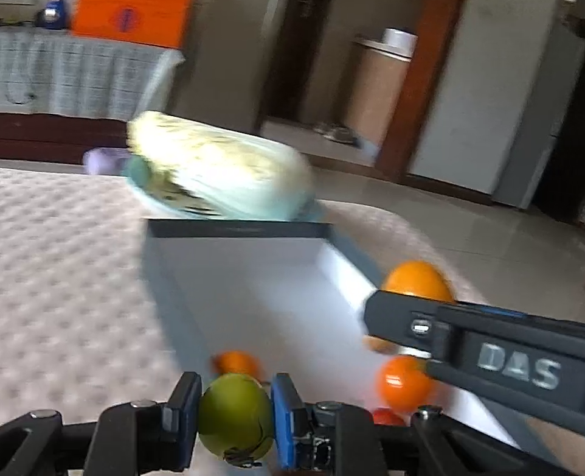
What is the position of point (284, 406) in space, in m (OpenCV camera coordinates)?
(-0.001, 0.045, 0.116)

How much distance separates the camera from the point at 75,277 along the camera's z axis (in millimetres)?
306

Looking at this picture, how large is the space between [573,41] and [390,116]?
1.662 m

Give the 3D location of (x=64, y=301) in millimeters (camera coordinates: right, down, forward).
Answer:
(-153, 41, 277)

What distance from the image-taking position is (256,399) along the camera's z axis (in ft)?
0.450

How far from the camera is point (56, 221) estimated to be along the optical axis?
36.3 cm

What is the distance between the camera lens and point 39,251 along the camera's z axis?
31.8cm

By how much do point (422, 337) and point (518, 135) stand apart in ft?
10.858

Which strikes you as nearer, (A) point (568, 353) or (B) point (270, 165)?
(A) point (568, 353)

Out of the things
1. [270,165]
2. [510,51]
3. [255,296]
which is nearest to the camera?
[255,296]

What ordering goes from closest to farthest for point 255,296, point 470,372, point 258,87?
point 470,372
point 255,296
point 258,87

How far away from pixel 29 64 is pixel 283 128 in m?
1.984

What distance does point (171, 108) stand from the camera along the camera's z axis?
2.032 m

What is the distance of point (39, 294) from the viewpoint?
275mm

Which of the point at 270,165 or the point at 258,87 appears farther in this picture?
the point at 258,87

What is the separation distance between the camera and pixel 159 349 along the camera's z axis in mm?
269

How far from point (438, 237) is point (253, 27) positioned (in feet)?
4.403

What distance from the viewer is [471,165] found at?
2910 mm

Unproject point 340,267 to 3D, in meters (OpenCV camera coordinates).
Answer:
(0.042, 0.026, 0.401)

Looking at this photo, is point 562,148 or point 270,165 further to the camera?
point 562,148

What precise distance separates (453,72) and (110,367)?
271.5 centimetres

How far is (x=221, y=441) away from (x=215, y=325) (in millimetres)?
175

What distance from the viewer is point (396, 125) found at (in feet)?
8.948
